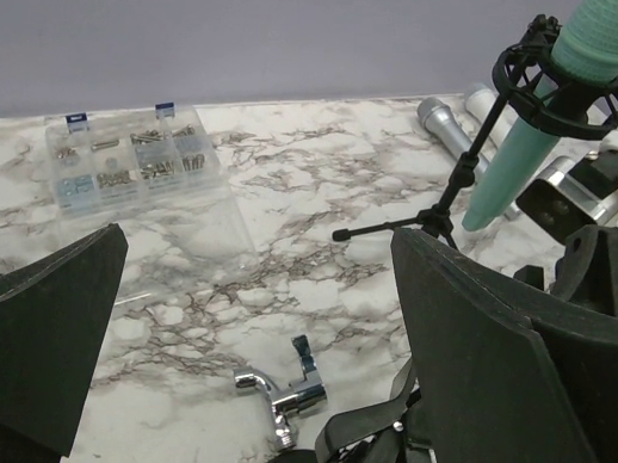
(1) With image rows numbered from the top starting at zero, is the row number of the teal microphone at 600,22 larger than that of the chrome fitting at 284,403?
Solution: no
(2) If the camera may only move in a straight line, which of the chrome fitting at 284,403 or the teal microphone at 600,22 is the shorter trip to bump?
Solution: the teal microphone
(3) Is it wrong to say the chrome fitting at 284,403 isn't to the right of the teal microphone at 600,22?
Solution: no
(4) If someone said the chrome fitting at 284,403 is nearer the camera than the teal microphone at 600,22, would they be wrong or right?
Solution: wrong
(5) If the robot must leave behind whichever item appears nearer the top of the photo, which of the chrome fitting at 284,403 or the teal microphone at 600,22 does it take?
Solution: the chrome fitting
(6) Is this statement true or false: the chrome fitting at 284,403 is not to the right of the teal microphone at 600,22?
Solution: true
